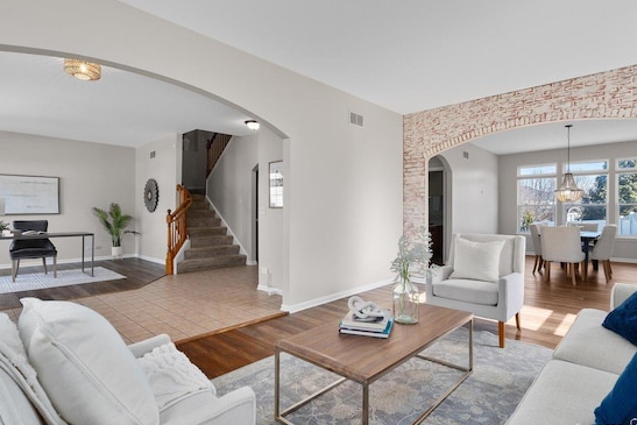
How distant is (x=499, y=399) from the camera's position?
7.50ft

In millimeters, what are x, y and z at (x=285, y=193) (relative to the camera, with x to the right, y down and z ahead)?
(-383, -222, 4173)

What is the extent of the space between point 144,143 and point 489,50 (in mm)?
7637

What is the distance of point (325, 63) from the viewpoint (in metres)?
4.00

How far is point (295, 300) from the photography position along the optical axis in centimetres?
423

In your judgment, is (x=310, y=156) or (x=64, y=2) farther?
(x=310, y=156)

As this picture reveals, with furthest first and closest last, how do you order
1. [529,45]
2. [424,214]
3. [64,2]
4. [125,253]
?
[125,253], [424,214], [529,45], [64,2]

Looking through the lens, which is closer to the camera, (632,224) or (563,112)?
(563,112)

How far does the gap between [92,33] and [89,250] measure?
7068 mm

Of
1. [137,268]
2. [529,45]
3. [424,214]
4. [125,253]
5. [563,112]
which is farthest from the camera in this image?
[125,253]

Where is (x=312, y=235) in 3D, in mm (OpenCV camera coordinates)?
(-73, 286, 4447)

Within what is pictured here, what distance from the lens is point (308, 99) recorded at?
14.4 feet

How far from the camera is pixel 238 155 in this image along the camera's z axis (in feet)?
25.7

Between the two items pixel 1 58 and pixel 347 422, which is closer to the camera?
pixel 347 422

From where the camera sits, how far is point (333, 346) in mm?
2050

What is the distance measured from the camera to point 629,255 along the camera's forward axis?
322 inches

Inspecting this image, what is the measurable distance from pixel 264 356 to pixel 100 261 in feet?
22.3

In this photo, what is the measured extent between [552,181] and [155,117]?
948 centimetres

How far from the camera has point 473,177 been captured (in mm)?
8618

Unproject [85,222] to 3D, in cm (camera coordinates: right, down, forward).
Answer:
(-535, 23, 821)

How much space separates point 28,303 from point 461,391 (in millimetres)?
2442

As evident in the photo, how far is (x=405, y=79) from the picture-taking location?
4470 mm

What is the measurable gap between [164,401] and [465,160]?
8.17 metres
